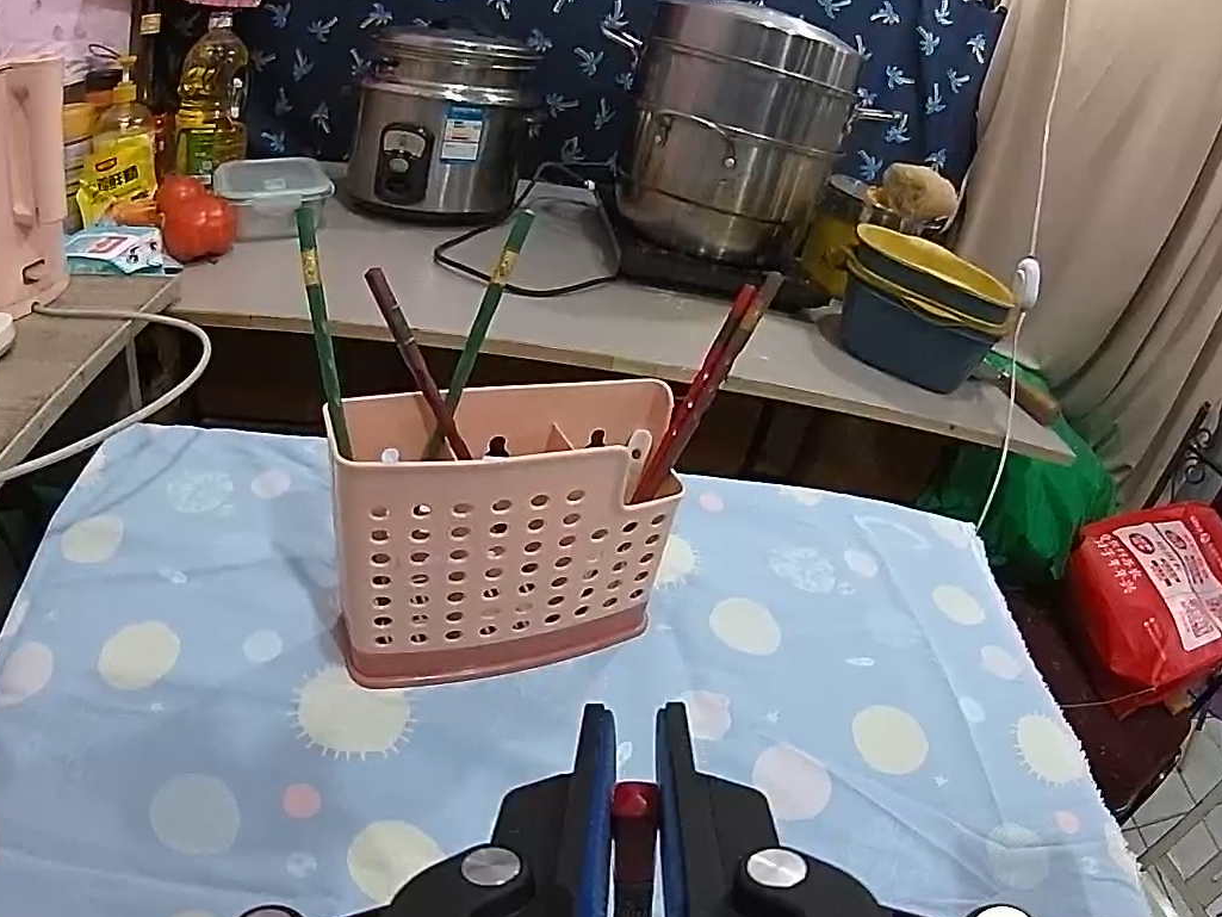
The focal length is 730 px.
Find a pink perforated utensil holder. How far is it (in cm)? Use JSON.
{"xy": [470, 569], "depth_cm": 35.7}
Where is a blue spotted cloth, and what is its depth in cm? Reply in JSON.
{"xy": [179, 757], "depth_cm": 31.3}
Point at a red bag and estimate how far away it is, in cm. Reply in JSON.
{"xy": [1159, 584], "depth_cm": 90.5}
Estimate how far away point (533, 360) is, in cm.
75.9
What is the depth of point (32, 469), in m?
0.347
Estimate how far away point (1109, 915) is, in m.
0.341
